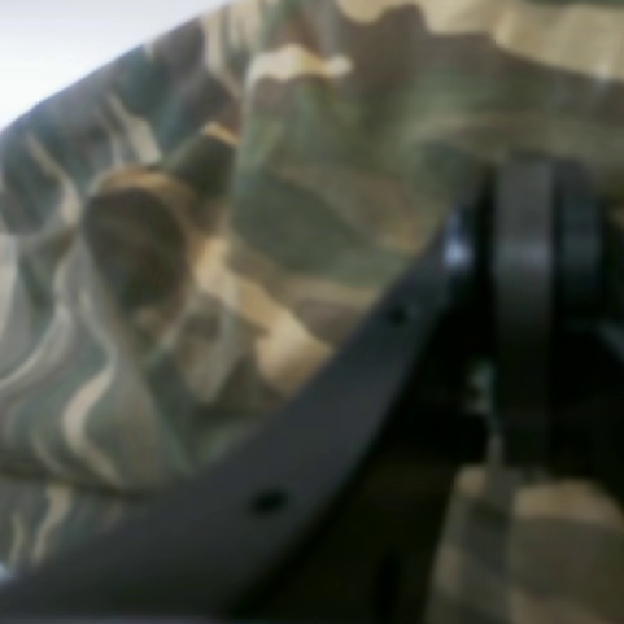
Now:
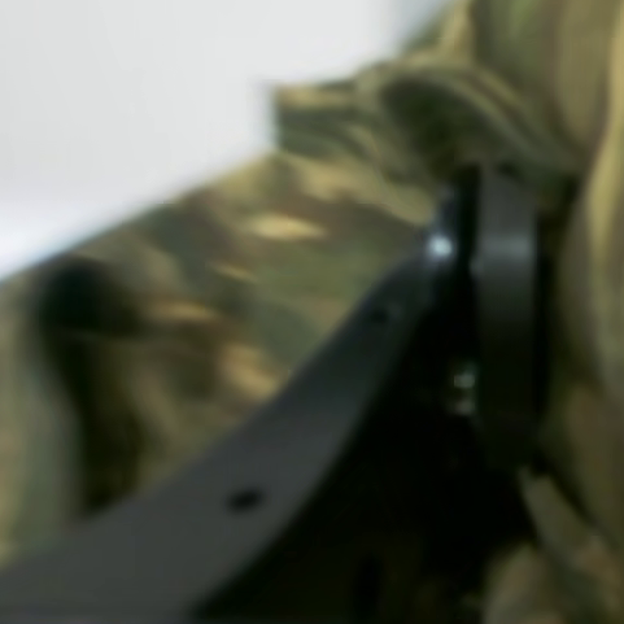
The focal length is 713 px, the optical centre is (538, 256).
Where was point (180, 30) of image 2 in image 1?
out of view
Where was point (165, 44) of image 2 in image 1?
out of view
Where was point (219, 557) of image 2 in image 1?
on the gripper
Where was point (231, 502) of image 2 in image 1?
on the gripper
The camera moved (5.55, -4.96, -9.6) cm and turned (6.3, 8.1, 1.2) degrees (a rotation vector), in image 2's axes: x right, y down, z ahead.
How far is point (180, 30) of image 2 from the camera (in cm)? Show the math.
In image 1: out of view, so can't triangulate
Estimated depth ≈ 28.8 cm
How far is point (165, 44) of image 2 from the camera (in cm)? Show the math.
In image 1: out of view, so can't triangulate
Estimated depth ≈ 29.2 cm
